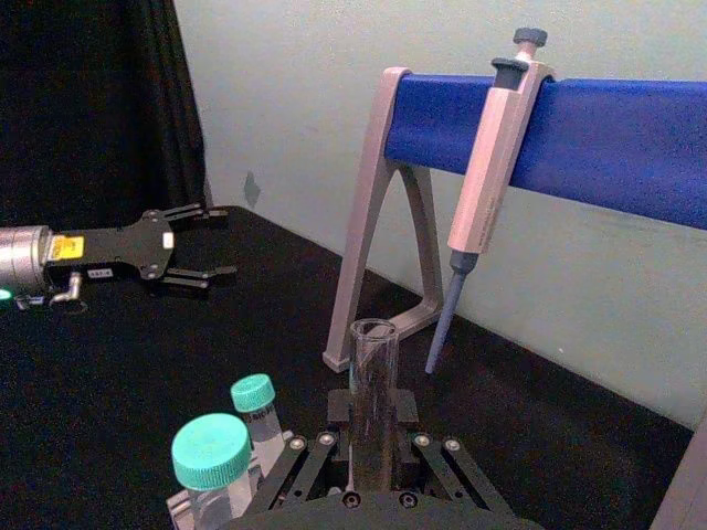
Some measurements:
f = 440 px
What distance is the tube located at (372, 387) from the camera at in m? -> 0.140
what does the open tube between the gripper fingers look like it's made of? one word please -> glass
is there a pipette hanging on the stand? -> yes, there's a pipette hanging on the stand.
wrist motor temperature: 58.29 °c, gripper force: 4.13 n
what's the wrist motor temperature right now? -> the wrist motor is at 58.29 °c.
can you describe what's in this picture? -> a gripper holds a clear tube on a black surface, with two teal-capped tubes beside it, a pipette on a blue and grey stand, and another robot gripper off to the left.
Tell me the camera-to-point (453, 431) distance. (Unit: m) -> 0.358
